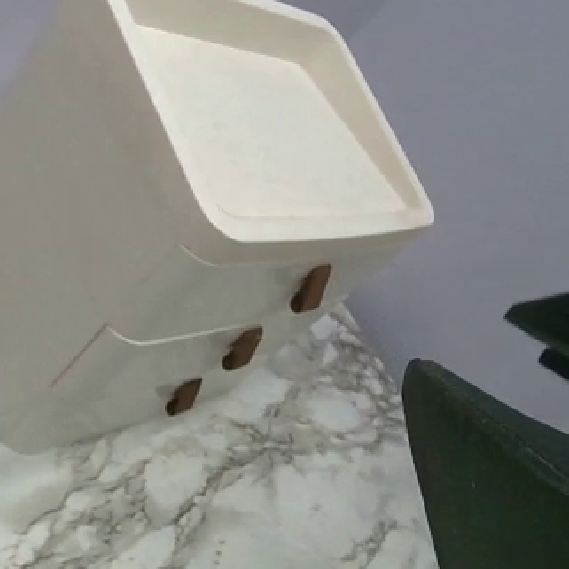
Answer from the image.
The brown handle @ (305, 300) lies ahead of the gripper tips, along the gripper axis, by twenty-one centimetres.
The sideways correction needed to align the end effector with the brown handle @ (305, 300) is six centimetres to the right.
